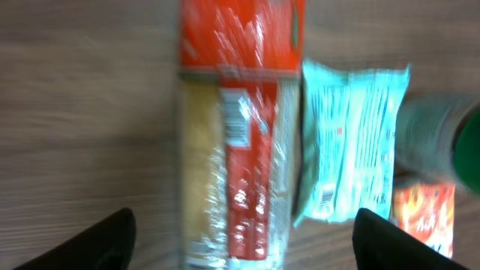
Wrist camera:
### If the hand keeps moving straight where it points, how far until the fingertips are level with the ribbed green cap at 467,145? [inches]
2.2in

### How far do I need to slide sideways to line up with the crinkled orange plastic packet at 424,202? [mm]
Right 155mm

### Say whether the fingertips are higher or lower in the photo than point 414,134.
Lower

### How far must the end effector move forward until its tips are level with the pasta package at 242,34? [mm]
101mm

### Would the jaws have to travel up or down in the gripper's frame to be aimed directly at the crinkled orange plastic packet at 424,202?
Down

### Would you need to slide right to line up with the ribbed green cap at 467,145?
Yep

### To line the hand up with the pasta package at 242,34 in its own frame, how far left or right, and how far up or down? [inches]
Right 0.1in / up 2.4in

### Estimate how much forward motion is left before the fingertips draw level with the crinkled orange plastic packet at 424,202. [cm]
8.8cm

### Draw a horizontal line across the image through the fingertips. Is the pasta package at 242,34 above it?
Yep

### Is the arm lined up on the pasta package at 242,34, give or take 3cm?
Nope

